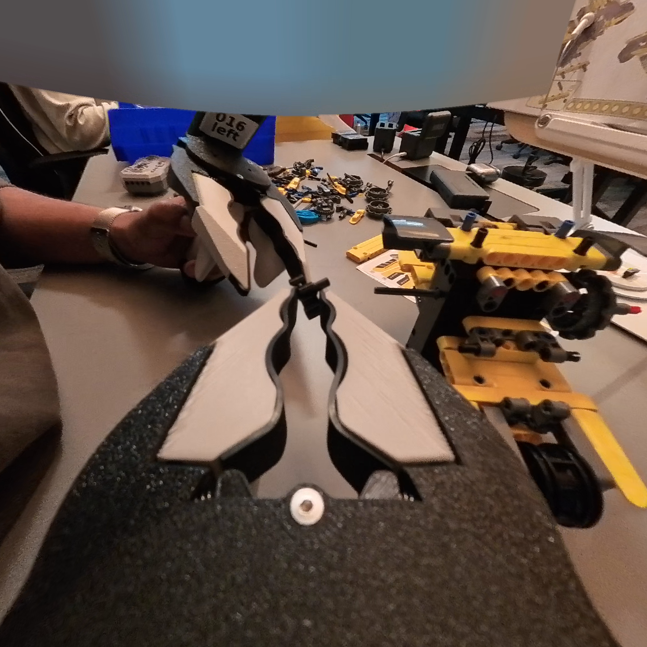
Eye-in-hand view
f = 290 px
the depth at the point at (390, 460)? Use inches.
Roughly 2.6 in from the viewpoint.
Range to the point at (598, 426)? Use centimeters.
About 13.3 cm.
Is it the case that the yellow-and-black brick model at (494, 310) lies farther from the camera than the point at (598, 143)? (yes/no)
no
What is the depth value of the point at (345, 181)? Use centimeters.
The depth is 50.9 cm.
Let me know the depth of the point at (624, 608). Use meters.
Estimated at 0.145 m.
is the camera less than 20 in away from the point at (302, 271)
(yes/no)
yes
